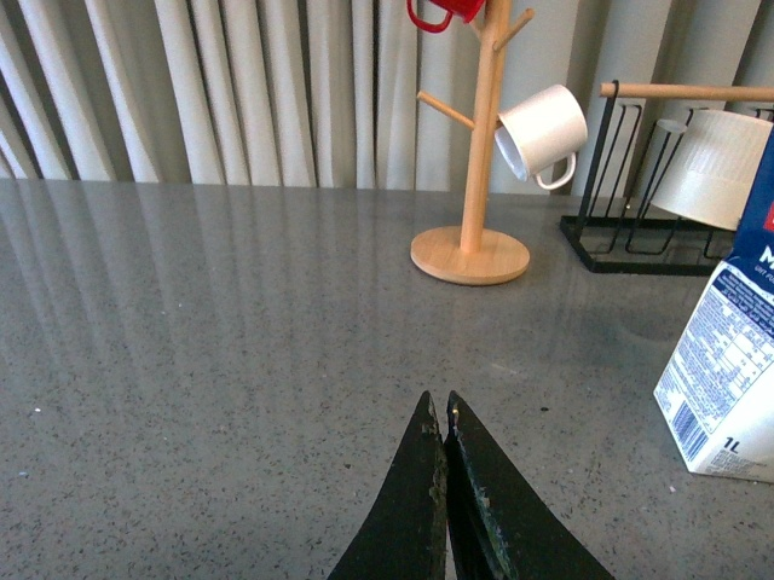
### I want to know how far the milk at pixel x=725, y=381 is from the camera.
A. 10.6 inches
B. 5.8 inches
A. 10.6 inches

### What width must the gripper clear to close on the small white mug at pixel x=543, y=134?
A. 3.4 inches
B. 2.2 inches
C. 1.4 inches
A. 3.4 inches

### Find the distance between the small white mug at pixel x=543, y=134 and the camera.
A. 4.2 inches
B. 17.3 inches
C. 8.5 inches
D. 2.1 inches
B. 17.3 inches

